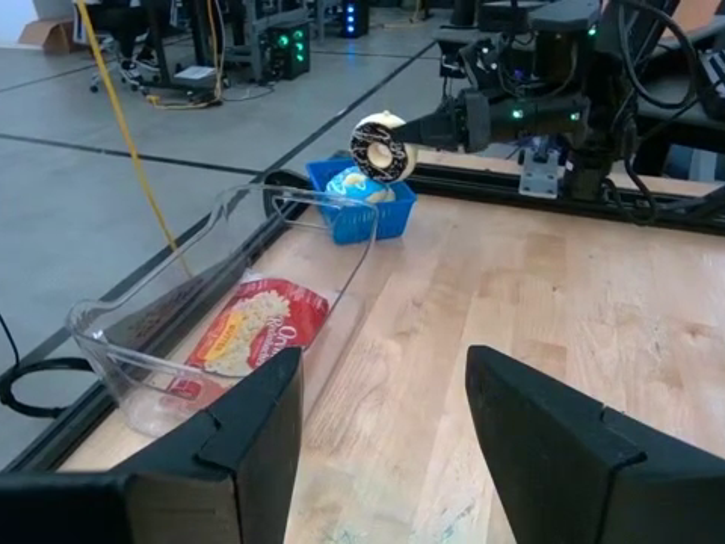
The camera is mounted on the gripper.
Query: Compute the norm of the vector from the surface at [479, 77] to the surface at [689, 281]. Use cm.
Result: 31.8 cm
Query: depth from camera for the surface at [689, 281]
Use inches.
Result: 21.5 in
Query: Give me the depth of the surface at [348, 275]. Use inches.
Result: 21.8 in
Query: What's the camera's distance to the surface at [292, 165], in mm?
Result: 2939 mm
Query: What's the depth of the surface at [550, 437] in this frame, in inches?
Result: 2.9 in
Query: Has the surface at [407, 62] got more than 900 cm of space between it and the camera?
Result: no
